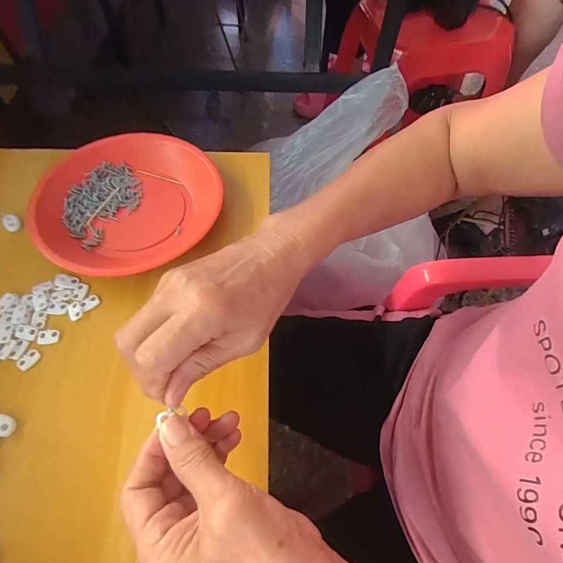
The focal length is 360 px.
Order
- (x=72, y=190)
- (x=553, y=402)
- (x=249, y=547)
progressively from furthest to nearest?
(x=72, y=190)
(x=553, y=402)
(x=249, y=547)

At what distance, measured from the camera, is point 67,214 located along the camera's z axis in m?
0.396

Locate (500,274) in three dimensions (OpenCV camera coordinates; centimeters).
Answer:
(26.0, -0.8, 43.1)

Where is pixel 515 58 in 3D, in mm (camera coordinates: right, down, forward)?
(546, -518, 846)

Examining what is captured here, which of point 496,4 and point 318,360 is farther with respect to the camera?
point 496,4

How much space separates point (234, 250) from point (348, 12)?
3.332 ft

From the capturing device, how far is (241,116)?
1425mm

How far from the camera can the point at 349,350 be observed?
48.6 centimetres

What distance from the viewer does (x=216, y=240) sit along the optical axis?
0.397m

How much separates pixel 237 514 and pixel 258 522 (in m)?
0.011

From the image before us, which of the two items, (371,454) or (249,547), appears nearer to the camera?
(249,547)

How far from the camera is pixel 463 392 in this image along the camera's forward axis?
11.09 inches

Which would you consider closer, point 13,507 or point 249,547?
point 249,547

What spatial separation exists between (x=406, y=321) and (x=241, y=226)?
0.798ft

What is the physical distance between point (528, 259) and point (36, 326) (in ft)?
1.755

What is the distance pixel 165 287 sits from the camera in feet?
0.709

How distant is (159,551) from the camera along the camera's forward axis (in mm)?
180

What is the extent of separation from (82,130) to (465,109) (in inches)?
48.22

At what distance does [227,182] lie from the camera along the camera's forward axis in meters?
0.438

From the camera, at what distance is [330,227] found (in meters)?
0.271

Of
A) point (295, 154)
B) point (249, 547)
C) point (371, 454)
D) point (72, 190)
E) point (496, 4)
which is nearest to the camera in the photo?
point (249, 547)

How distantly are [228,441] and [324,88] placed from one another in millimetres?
623

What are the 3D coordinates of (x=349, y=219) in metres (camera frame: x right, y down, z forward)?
(0.053, -0.049, 0.283)
